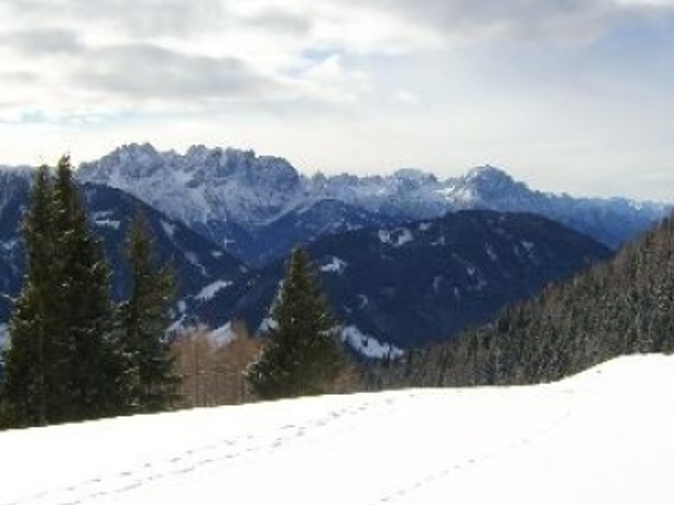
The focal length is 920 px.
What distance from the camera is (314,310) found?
37.9 meters

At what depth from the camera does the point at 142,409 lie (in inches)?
1268

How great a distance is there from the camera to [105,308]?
29.4m

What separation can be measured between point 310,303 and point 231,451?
2766 centimetres

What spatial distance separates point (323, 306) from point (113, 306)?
10581 mm

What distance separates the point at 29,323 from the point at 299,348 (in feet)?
41.8

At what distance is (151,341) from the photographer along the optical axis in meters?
34.2

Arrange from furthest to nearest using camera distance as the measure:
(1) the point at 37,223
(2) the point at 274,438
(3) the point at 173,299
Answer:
(3) the point at 173,299
(1) the point at 37,223
(2) the point at 274,438

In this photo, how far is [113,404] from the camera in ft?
96.8

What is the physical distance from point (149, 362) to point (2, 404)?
22.1 ft

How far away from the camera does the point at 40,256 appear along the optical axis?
93.3ft

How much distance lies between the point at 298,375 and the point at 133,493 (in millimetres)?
28965

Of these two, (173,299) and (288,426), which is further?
(173,299)

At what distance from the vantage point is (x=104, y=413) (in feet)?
96.0

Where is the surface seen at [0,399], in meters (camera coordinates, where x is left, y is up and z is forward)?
(10.57, -4.62, 28.41)

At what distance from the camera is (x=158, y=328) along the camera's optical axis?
1355 inches

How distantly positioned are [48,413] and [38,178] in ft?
24.4

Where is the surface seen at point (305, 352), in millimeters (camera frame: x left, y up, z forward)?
(1323, -4089, 37619)

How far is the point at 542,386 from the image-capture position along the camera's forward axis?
15607 millimetres

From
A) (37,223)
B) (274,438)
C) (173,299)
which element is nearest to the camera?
(274,438)

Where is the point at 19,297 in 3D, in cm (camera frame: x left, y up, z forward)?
(1013, -144, 2876)

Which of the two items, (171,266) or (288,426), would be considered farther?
(171,266)
